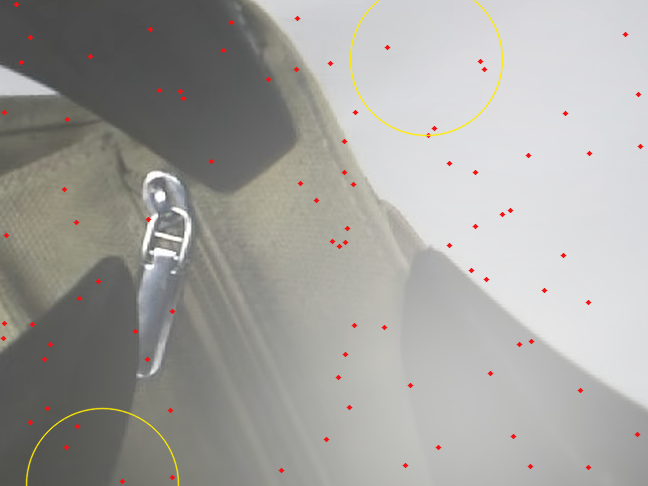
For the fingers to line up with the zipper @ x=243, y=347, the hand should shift 0.006 meters to the left.
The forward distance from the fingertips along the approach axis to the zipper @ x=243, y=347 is 0.015 meters.
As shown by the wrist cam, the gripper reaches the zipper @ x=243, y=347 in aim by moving down.
